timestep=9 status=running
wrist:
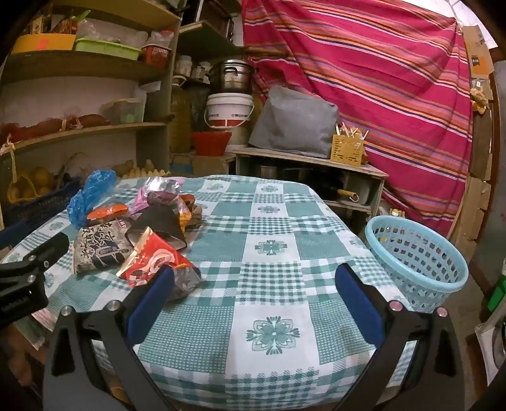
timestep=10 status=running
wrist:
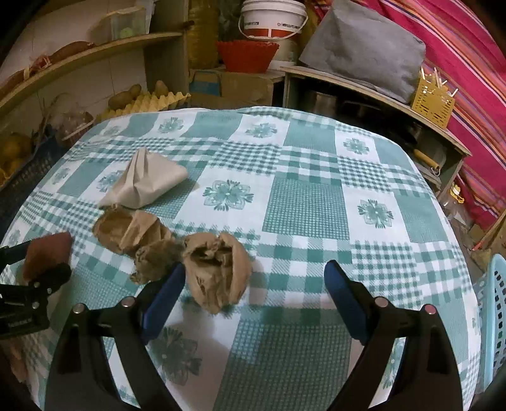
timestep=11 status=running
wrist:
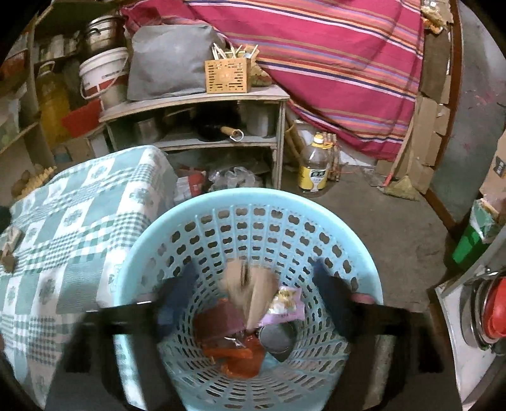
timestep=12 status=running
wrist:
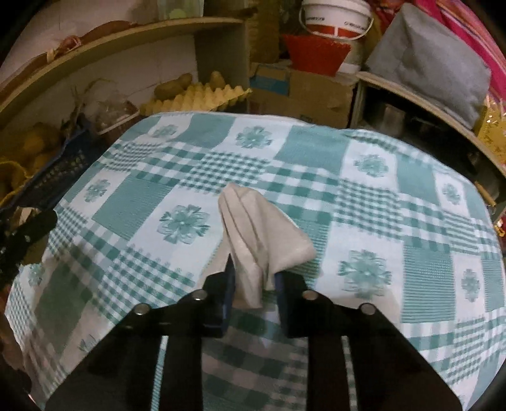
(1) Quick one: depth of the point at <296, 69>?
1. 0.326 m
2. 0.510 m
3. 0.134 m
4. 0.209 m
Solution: 2
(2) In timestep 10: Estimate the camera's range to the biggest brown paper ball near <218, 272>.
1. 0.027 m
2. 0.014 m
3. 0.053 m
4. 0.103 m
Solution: 4
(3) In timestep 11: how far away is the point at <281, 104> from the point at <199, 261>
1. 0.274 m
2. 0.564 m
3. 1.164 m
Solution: 2
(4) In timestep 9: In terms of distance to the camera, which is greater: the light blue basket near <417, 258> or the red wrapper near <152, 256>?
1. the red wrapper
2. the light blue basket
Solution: 2
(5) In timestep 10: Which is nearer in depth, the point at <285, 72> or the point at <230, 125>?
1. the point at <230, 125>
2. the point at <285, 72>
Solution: 1
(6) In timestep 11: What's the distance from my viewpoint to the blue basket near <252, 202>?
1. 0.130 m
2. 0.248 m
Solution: 2
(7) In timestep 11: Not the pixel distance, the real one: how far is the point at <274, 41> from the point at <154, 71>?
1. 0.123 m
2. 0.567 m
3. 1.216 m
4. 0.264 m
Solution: 2
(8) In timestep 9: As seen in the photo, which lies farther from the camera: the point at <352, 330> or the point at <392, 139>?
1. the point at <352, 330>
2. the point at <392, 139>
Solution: 2
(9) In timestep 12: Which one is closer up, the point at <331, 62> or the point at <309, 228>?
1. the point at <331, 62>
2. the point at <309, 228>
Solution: 2
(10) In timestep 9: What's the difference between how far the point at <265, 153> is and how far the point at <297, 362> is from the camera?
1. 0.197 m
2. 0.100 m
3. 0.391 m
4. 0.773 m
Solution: 4
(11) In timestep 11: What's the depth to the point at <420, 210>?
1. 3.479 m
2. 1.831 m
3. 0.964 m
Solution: 3
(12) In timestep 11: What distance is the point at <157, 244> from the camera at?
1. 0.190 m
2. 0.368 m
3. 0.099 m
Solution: 1
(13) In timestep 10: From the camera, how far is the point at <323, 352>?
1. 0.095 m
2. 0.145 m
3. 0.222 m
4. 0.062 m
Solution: 1
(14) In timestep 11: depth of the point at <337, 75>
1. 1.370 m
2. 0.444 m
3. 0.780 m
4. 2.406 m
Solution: 3
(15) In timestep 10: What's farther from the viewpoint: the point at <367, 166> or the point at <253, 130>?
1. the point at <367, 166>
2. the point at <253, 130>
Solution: 2
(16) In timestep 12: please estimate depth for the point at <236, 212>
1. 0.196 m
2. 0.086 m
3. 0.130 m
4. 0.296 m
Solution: 3
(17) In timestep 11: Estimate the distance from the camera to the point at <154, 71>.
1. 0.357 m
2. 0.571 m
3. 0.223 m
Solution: 2
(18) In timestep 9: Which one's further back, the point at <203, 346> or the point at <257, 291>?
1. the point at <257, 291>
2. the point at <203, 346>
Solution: 1
